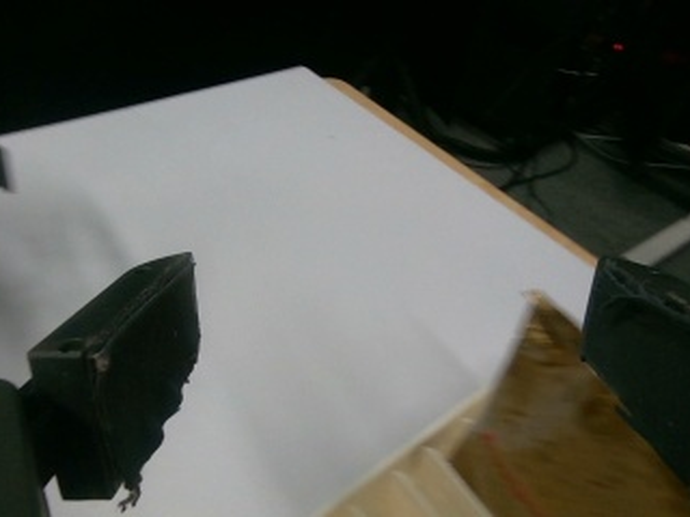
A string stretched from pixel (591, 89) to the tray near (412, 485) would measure 74.6 inches.
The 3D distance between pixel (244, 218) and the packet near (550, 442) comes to 13.5 inches.
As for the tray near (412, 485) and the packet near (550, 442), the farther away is the tray.
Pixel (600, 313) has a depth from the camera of 3.3 inches.
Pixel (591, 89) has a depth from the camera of 68.4 inches.
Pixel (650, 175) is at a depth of 69.0 inches.
